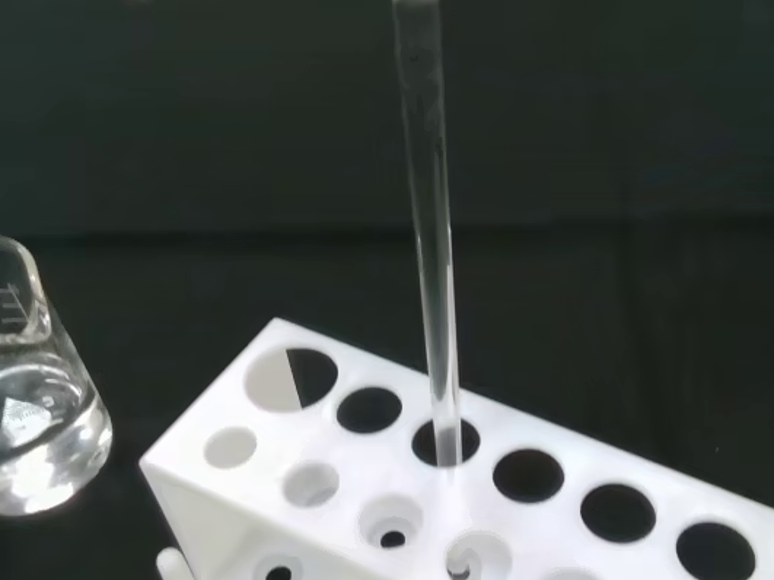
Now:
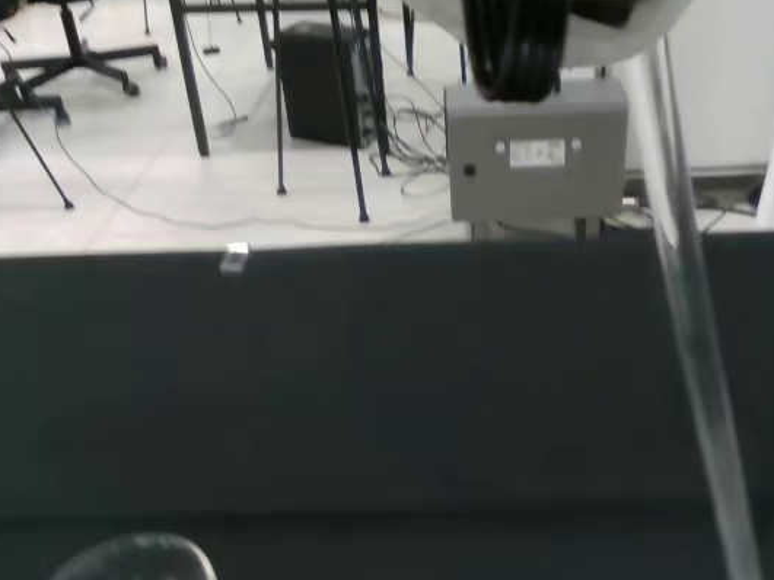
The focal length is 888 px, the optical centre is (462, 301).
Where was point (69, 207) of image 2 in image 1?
out of view
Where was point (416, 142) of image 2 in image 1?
out of view
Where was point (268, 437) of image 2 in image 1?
[161, 165]
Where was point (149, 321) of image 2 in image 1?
[45, 48]
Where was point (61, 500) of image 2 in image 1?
out of view
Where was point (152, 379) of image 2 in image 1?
[43, 107]
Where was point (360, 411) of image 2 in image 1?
[261, 140]
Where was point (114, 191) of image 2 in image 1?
out of view
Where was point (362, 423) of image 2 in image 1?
[262, 152]
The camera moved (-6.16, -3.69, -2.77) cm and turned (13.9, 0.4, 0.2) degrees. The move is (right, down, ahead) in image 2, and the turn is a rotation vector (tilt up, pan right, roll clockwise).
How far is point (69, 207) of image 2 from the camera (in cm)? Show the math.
Same point in image 1: out of view, so can't triangulate
Depth by eye: about 267.8 cm
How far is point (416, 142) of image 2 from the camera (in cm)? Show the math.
Same point in image 1: out of view, so can't triangulate
Depth by eye: about 304.9 cm
